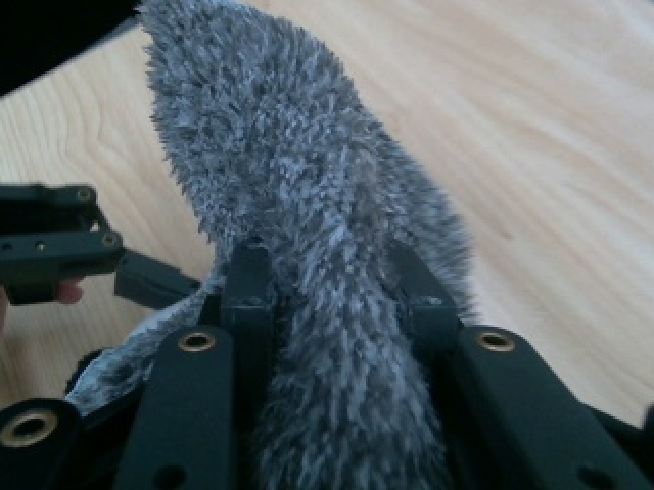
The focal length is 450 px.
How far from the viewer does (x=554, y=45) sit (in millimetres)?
300

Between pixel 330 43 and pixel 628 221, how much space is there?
21.4 cm

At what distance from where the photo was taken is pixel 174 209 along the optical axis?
0.27 meters

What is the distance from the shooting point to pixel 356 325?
0.07 metres

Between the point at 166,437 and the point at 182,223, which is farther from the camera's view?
the point at 182,223

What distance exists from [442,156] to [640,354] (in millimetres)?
138

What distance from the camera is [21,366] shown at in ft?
0.76

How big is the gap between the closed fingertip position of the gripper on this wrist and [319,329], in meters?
0.04

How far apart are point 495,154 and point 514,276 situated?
0.08 metres

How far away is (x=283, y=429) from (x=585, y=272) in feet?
0.70

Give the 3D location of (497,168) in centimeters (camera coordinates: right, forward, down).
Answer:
(9.6, 26.4, -4.4)

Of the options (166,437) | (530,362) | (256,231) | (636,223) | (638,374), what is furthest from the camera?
(636,223)

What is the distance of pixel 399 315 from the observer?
0.08m

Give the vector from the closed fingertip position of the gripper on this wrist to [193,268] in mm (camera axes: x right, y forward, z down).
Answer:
(-74, 136, 7)

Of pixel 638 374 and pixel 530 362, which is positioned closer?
pixel 530 362

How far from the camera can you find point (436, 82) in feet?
0.97

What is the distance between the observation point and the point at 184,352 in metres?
0.07

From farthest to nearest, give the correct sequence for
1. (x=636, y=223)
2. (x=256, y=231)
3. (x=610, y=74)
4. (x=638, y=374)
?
1. (x=610, y=74)
2. (x=636, y=223)
3. (x=638, y=374)
4. (x=256, y=231)

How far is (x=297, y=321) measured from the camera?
7.9 cm

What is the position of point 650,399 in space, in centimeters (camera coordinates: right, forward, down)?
(14.1, 20.8, 6.7)

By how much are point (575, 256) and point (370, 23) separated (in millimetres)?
208

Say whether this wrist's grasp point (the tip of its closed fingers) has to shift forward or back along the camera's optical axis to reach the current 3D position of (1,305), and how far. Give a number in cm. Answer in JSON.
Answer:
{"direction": "forward", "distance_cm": 5.0}

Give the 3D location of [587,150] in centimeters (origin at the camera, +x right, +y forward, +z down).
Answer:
(14.6, 26.5, -5.4)

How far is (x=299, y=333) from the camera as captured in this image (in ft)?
0.26

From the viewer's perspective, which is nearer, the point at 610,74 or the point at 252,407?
the point at 252,407

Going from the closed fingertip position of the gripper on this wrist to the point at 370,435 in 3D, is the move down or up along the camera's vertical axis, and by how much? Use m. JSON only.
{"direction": "down", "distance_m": 0.022}

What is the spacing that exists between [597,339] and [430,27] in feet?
0.74
